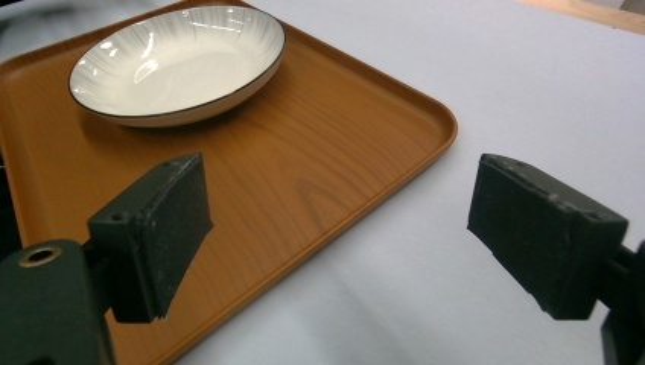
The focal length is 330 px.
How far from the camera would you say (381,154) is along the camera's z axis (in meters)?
0.227

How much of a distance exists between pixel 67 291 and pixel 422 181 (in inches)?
7.59

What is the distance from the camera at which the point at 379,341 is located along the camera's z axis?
153 mm

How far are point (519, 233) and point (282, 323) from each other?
0.393 ft

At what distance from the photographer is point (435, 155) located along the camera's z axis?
21.4 centimetres

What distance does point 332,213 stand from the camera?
0.651 feet

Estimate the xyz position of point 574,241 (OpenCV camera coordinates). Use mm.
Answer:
(52, 12, 67)

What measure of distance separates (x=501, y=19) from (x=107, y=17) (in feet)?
1.597

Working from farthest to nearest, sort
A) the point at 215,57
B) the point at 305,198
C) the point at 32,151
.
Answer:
the point at 215,57 → the point at 32,151 → the point at 305,198

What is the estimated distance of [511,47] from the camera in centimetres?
31.1

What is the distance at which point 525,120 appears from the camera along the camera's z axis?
0.244m

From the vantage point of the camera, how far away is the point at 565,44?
0.307 m

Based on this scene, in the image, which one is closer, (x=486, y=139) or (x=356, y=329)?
(x=356, y=329)

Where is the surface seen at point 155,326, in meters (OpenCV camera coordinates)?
(-0.083, 0.072, 0.164)

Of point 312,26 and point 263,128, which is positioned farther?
point 312,26

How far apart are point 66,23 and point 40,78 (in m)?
0.156

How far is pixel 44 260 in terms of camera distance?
6.3cm

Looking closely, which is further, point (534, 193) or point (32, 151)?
point (32, 151)

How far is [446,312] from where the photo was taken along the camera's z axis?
15.8 centimetres

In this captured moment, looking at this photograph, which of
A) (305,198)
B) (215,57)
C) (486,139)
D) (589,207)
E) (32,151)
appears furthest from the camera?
(215,57)

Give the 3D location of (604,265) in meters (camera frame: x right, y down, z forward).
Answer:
(0.058, 0.017, 0.067)

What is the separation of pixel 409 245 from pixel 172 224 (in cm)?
13.8

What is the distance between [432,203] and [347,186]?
2.09 inches
